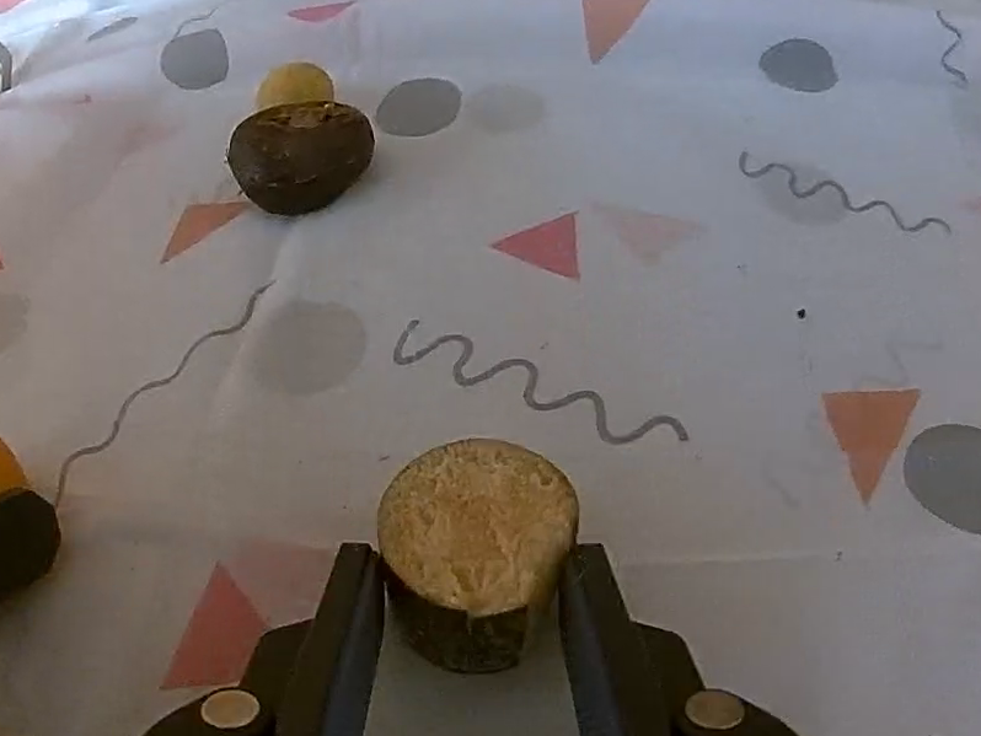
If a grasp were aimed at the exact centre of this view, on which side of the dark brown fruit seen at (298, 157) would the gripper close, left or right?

right

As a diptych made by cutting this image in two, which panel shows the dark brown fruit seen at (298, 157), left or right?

left

